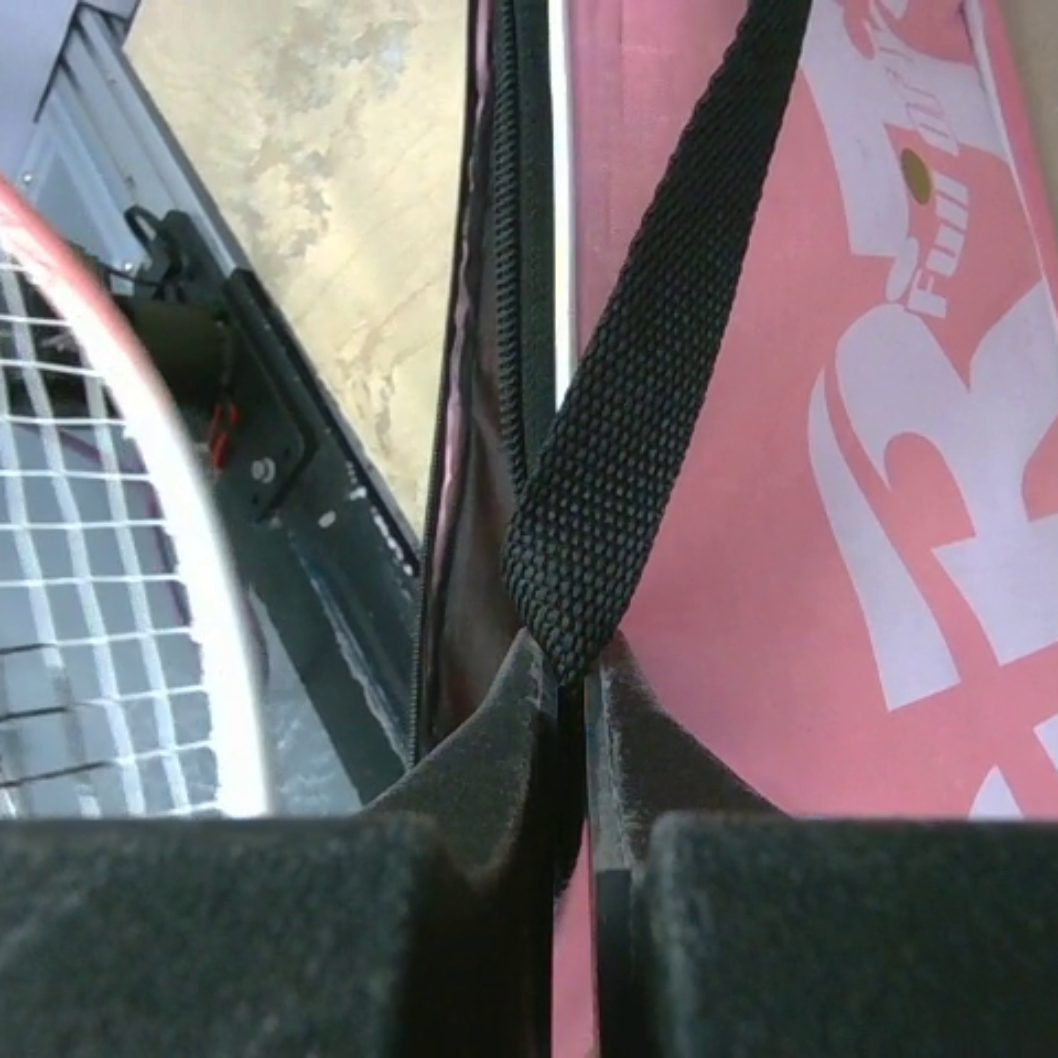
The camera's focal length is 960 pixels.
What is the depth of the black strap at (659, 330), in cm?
12.9
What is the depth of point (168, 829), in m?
0.034
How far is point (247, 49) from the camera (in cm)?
54.1
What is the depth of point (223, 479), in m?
0.564
